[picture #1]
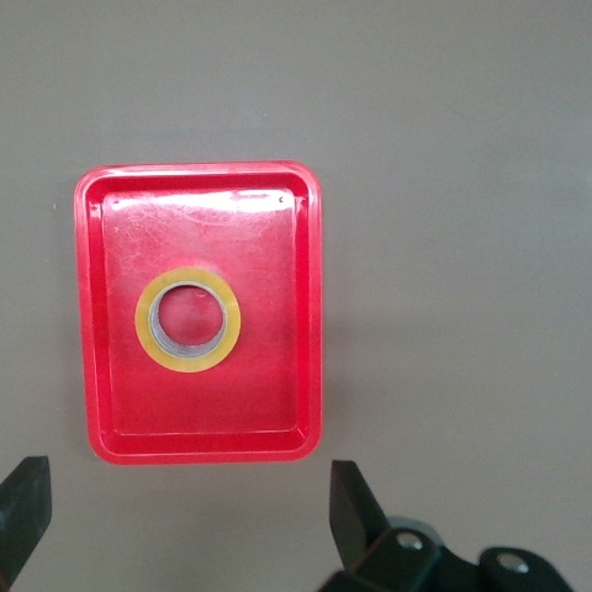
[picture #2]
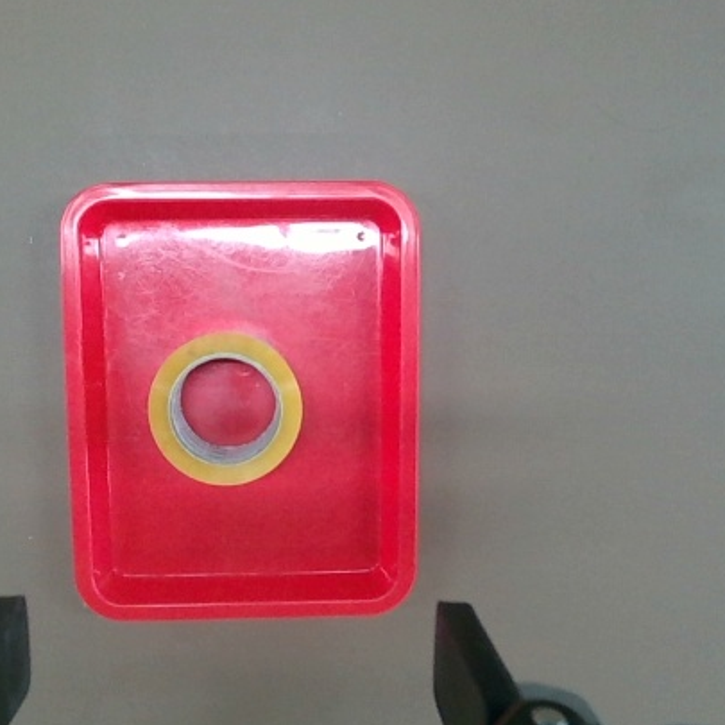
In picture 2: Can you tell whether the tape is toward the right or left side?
left

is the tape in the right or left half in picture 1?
left

